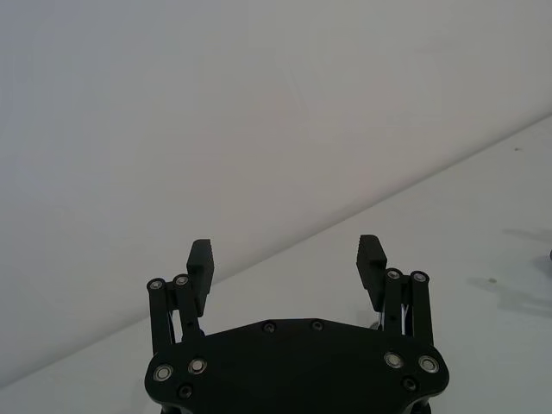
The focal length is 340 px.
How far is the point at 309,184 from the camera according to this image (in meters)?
0.43

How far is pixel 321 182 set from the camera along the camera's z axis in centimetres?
43.8

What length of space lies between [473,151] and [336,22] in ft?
1.11

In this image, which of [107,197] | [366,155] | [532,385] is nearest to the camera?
[532,385]

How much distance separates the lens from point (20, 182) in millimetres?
273

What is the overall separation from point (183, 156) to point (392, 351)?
0.28 meters

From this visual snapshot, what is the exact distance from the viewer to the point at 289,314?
312 mm

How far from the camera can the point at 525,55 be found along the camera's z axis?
0.52 m

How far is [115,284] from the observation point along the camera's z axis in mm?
346

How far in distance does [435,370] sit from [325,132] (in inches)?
13.72

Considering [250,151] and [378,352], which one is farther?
[250,151]

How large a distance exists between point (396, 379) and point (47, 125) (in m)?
0.30

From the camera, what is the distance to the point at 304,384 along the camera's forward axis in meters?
0.09

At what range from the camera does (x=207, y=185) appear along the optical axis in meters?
0.36

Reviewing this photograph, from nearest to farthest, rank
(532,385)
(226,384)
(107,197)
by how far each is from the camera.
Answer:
(226,384)
(532,385)
(107,197)

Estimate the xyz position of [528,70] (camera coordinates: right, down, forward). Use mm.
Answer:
(403, -220, 535)

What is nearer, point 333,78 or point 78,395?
point 78,395

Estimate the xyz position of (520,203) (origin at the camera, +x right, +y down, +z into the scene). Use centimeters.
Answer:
(29.7, -0.6, 40.6)

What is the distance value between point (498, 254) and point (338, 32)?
0.28 m

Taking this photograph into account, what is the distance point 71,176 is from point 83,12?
0.424 feet

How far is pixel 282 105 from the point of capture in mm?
369

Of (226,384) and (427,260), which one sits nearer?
(226,384)

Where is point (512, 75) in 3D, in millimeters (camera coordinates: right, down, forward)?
(370, -207, 523)
